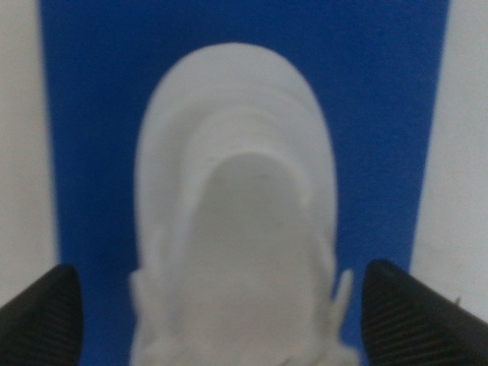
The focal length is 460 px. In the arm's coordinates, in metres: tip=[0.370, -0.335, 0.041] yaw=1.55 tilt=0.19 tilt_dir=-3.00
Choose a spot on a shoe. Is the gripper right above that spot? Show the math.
Shoe: at (236, 204)
Going straight down, the gripper lands at: (224, 268)
Offset right in the picture ≈ 0.005 m
Offset up in the picture ≈ 0.019 m
Picture right, in the arm's axes = (cos(yaw), sin(yaw)) = (cos(1.55), sin(1.55)) = (0.021, 1.000)
Picture up, in the arm's axes = (-sin(yaw), cos(yaw)) = (-1.000, 0.021)
Move = offset right * picture right + offset up * picture up = 0.005 * (0.021, 1.000) + 0.019 * (-1.000, 0.021) = (-0.019, 0.005) m
Goal = tip + move = (0.370, -0.335) + (-0.019, 0.005) = (0.351, -0.330) m
Length of the move = sqrt((-0.019)^2 + 0.005^2) = 0.01965 m
Lined up (within 0.02 m)? 0.01965 < 0.02, so yes
